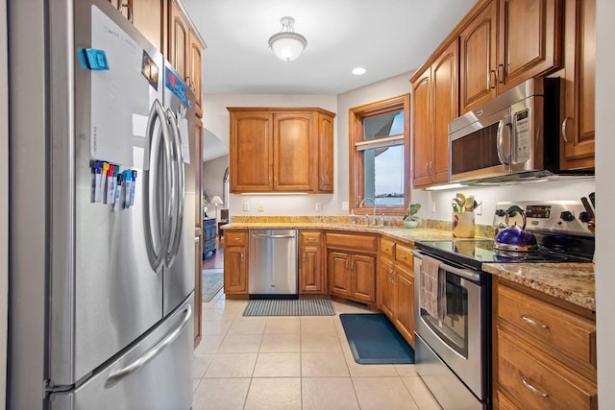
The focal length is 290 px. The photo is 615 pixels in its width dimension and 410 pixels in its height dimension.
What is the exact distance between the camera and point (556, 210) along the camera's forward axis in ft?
5.14

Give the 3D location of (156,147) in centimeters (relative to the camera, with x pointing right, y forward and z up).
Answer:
(-56, 108, 21)

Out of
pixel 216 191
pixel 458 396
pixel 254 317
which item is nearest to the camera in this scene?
pixel 458 396

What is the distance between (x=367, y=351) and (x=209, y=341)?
1312 millimetres

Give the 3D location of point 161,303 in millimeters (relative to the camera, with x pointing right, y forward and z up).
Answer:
(-583, 1165, -397)

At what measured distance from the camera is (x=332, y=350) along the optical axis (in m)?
2.28

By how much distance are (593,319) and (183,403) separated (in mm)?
1618

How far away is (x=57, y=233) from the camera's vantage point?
0.75 m

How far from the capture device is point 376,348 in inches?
91.0

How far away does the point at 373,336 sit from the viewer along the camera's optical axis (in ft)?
8.25

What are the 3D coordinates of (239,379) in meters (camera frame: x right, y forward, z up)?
(-0.45, 1.92, -1.15)

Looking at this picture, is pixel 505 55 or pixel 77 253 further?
pixel 505 55

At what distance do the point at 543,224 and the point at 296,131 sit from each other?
280cm

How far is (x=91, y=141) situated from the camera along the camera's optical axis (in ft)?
2.64

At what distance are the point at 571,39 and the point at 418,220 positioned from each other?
203 centimetres

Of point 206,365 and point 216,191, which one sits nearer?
point 206,365

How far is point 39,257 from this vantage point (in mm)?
750

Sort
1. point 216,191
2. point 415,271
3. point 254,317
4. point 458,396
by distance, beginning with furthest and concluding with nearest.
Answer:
point 216,191 > point 254,317 > point 415,271 > point 458,396

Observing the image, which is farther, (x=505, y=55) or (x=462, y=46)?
(x=462, y=46)

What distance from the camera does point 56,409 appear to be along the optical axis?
2.48ft

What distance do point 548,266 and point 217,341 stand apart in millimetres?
2333

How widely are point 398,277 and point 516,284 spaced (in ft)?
4.43

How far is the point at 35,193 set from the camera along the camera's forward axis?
0.75 meters
